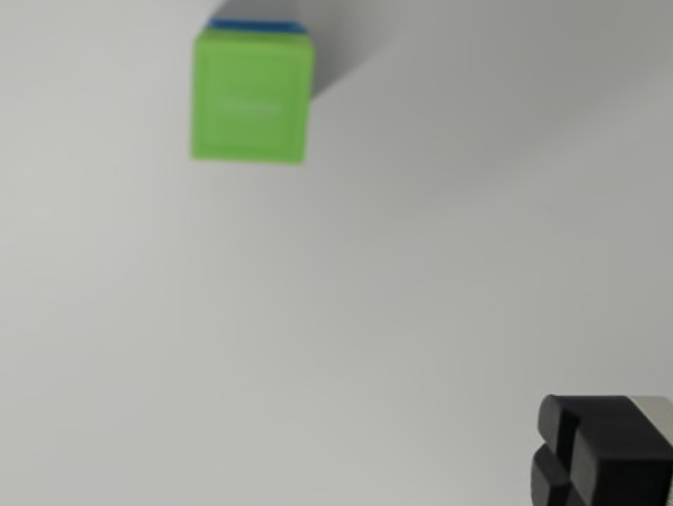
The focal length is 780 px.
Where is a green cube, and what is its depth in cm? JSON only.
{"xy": [251, 73], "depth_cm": 35.4}
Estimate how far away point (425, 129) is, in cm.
46.7
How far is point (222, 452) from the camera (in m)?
0.537
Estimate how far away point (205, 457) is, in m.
0.538
